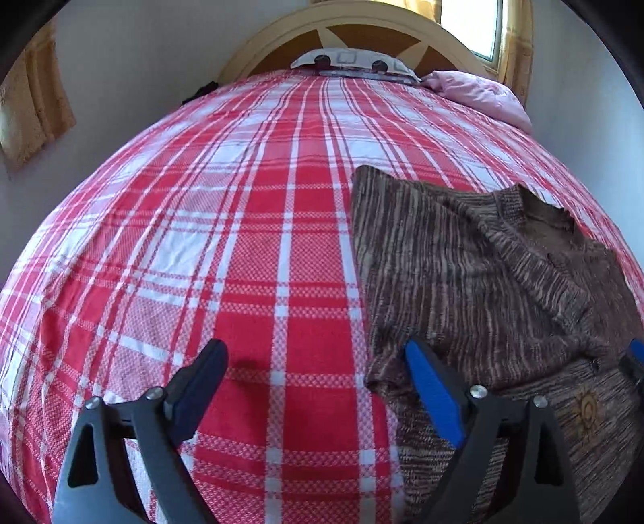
Taking depth into account, what's the distance between the spot at (393,401) and the spot at (355,200)?
I get 145 mm.
Work out how far the red plaid bedspread located at (242,242) is from the camera's viewpoint. If it isn't there, say missing.
Maybe 168 mm.
What distance separates the spot at (454,127) from the camera?
That's 424 mm.
